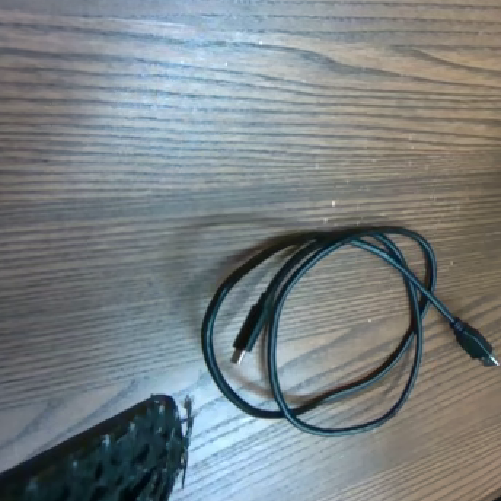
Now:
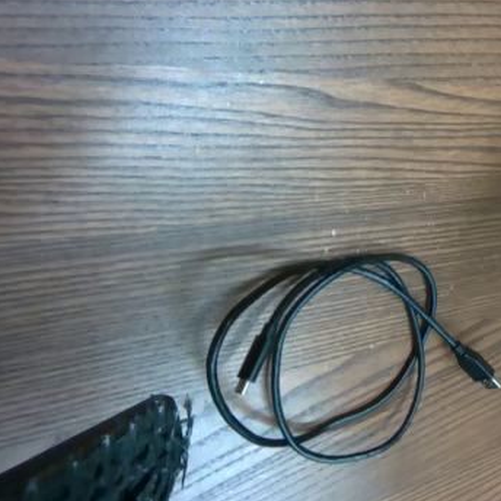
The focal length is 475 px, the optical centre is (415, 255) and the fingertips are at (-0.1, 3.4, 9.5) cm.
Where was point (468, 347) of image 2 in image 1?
[467, 324]
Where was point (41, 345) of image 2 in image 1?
[31, 309]
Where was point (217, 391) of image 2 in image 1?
[213, 361]
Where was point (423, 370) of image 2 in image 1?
[420, 346]
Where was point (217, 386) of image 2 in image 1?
[213, 356]
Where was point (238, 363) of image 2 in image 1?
[234, 333]
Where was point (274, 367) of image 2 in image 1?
[270, 339]
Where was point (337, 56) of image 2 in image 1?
[340, 18]
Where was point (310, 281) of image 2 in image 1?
[308, 252]
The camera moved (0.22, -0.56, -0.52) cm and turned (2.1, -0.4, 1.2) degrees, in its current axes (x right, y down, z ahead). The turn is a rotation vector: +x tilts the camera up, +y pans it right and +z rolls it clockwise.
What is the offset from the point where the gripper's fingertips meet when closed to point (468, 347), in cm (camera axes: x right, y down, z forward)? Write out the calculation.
Match in image 1: (467, 324)
Lens distortion: small
With the camera's turn undone = (467, 324) rotated by (-2.1, 0.4, -1.2) degrees = (472, 341)
Parallax in y = 341 - 347 = -6 px, too small to triangulate
Depth ≈ 32.3 cm
Right of the camera = (x - centre x) * depth / focal length = (468 - 415) * 32.3 / 475 = 3.6 cm
Down from the camera = (y - centre y) * depth / focal length = (347 - 255) * 32.3 / 475 = 6.3 cm
From the fingertips = (right, down, depth) - fingertips = (3.6, 6.3, 32.3) - (-0.1, 3.4, 9.5) = (3.7, 2.9, 22.8) cm
Between the fingers? no
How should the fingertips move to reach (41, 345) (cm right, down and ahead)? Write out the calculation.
Match in image 1: (31, 309)
Lens distortion: small
With the camera's turn undone = (31, 309) rotated by (-2.1, 0.4, -1.2) degrees = (36, 334)
Parallax in y = 334 - 345 = -11 px
Pixels from centre = 334 - 255 = 79 px
Depth = (focal length * move down - pixels from centre * move ahead) / parallax = (475 * (-0.56) - 79 * (-0.52)) / (-11) = (-266 - (-41.08)) / (-11) = -224.92 / (-11) = 20.4 cm
Right of the camera ≈ -16.3 cm
Down from the camera ≈ 4.0 cm
From the fingertips = (right, down, depth) - fingertips = (-16.3, 4.0, 20.4) - (-0.1, 3.4, 9.5) = (-16.2, 0.6, 10.9) cm
Between the fingers? no
